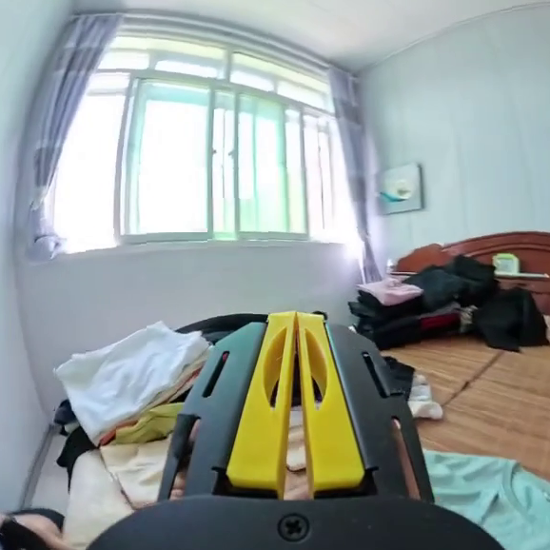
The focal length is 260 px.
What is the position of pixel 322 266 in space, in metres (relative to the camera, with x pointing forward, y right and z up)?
(2.254, 0.400, 0.076)

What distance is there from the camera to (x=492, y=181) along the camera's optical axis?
151.0cm

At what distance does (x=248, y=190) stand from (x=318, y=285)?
3.152 ft

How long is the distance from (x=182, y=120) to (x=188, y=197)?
0.65m

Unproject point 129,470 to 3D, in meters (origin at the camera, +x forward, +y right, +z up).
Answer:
(0.355, -0.278, -0.335)

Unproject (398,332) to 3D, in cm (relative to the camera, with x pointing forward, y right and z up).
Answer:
(112.9, 57.6, -25.4)

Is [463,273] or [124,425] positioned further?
[463,273]

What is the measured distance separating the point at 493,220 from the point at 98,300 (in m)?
2.71

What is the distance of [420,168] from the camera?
2023 millimetres

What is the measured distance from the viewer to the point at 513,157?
4.452 ft

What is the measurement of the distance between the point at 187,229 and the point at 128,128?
889 millimetres

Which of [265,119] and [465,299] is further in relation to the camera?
[265,119]

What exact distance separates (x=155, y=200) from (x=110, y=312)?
2.655 ft

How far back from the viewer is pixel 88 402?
19.18 inches

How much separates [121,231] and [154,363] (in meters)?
1.33

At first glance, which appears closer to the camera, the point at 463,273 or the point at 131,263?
the point at 463,273

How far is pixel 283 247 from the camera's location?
2.10 m

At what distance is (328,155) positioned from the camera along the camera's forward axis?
2534 mm

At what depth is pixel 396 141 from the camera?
220.4 centimetres

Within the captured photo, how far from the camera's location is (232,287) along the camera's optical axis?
73.31 inches

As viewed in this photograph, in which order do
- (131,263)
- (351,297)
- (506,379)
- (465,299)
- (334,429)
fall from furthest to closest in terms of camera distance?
(351,297)
(131,263)
(465,299)
(506,379)
(334,429)

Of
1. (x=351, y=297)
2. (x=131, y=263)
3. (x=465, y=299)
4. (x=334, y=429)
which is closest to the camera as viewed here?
(x=334, y=429)

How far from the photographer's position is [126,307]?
4.969 feet
